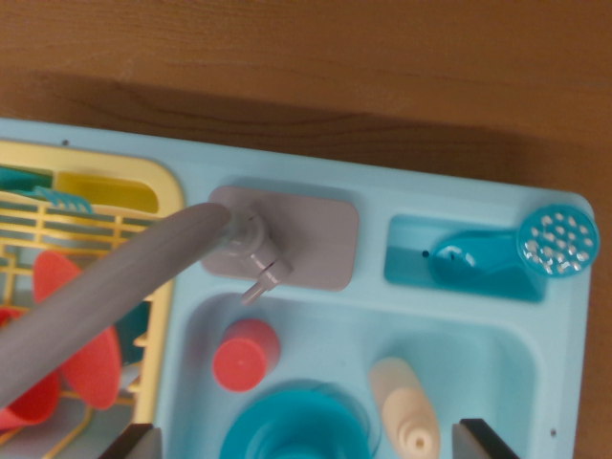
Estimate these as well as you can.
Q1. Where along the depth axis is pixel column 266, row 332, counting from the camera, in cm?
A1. Looks like 37.1 centimeters.

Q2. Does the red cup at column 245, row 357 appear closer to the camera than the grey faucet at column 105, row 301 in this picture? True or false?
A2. False

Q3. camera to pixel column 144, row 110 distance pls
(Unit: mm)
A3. 432 millimeters.

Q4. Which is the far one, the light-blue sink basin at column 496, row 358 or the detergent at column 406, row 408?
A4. The light-blue sink basin sits farther back.

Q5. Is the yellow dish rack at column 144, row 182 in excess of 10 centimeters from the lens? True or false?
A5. True

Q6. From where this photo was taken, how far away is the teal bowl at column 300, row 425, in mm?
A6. That's 375 millimeters.

